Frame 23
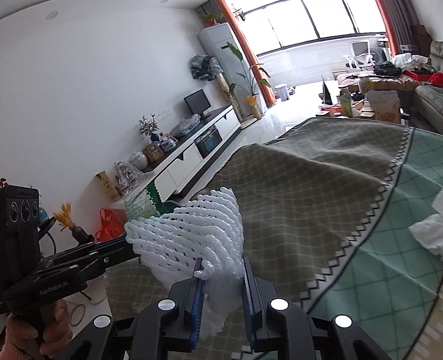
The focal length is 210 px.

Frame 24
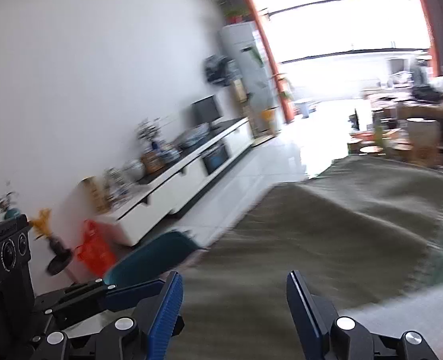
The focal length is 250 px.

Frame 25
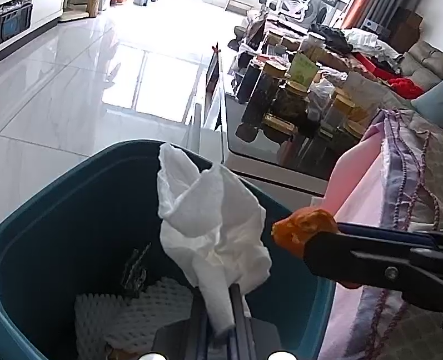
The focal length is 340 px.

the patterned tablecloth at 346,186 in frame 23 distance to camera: 19.4 cm
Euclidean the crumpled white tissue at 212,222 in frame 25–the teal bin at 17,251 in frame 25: 14.0 cm
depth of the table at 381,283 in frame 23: 10.6 cm
